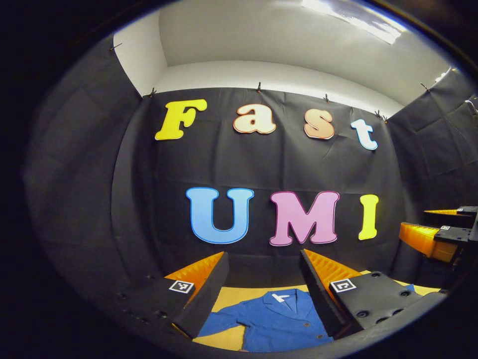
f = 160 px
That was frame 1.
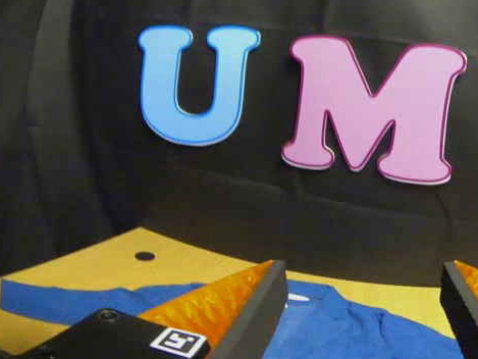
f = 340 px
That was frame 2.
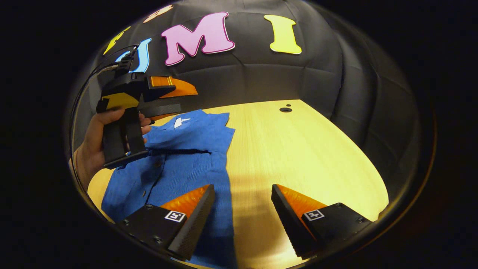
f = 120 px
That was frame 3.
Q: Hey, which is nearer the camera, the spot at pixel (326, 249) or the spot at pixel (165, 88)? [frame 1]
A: Looks like the spot at pixel (326, 249).
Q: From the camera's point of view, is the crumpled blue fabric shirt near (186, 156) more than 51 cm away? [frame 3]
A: no
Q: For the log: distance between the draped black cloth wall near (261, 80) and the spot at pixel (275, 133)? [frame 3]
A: Roughly 34.5 cm in a straight line.
